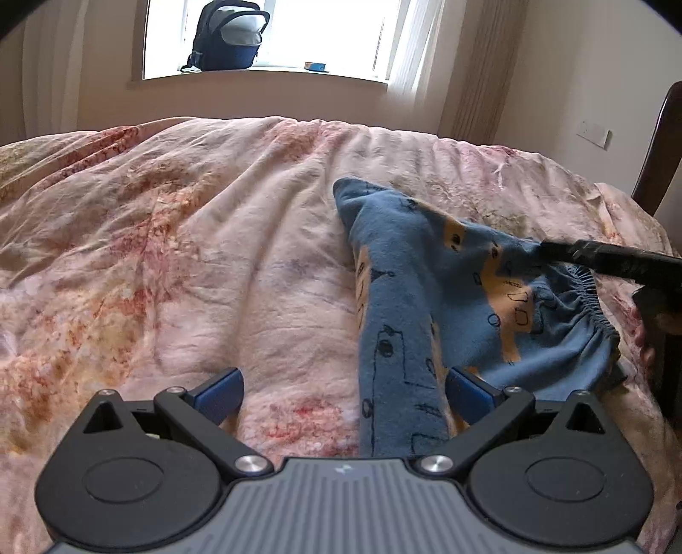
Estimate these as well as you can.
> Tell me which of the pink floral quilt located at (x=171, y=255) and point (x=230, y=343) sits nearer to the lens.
Point (x=230, y=343).
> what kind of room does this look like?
A bedroom
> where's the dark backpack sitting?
On the windowsill
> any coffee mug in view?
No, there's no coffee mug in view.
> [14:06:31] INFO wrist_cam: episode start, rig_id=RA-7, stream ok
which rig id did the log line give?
The rig id is RA-7.
